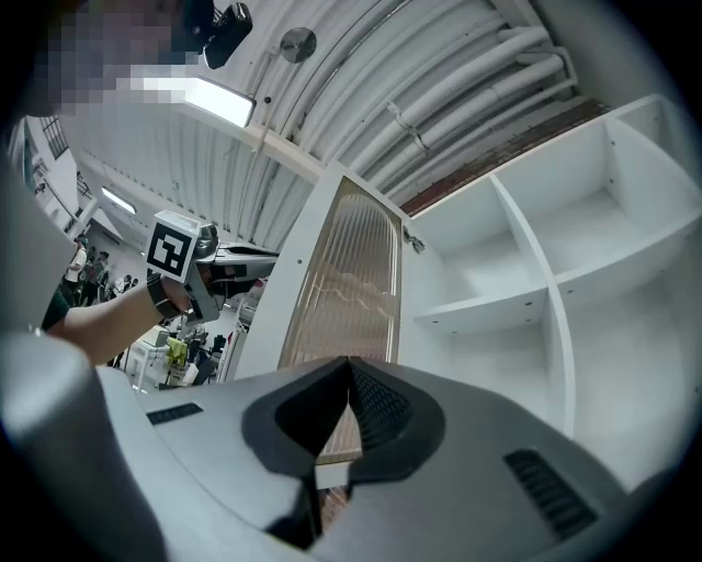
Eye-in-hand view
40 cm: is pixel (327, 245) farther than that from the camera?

No.

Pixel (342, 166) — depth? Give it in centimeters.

39

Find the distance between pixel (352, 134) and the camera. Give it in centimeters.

103

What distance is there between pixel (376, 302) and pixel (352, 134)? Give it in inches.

53

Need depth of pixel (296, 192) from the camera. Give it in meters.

1.61

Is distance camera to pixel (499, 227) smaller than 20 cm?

No.

